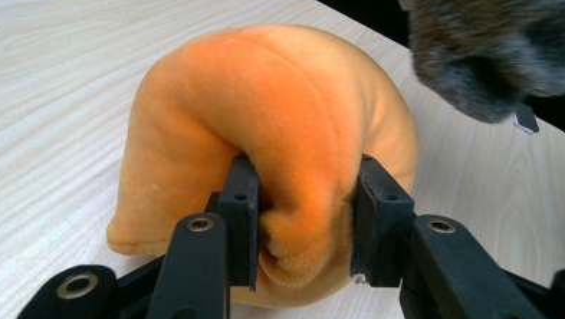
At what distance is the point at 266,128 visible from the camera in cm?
8.1

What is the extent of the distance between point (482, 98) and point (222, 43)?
14.2 cm

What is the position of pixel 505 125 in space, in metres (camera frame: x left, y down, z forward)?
(-0.228, -0.035, 0.323)

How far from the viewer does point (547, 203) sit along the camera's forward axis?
0.261 meters

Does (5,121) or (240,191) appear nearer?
(240,191)

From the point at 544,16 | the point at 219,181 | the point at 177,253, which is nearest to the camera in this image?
the point at 177,253

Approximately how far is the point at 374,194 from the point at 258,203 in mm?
30

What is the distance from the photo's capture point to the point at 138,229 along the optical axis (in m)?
0.116

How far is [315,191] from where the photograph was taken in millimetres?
82

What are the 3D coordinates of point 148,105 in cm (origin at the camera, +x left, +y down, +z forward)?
(4.1, -1.7, 9.5)

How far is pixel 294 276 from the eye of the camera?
0.290ft

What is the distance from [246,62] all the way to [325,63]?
0.022 metres

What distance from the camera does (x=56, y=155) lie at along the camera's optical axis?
0.573ft

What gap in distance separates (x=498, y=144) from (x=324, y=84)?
28.9 cm

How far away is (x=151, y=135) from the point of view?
9.7 centimetres

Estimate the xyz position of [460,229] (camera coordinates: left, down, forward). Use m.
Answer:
(-0.039, 0.015, 0.069)

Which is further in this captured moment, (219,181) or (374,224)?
(219,181)

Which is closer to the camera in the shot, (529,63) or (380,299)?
(529,63)

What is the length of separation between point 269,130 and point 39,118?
0.182 metres

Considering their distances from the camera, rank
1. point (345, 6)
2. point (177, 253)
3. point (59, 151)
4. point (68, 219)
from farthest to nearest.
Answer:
1. point (345, 6)
2. point (59, 151)
3. point (68, 219)
4. point (177, 253)

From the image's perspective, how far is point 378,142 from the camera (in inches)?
4.49

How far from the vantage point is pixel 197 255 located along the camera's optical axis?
60mm
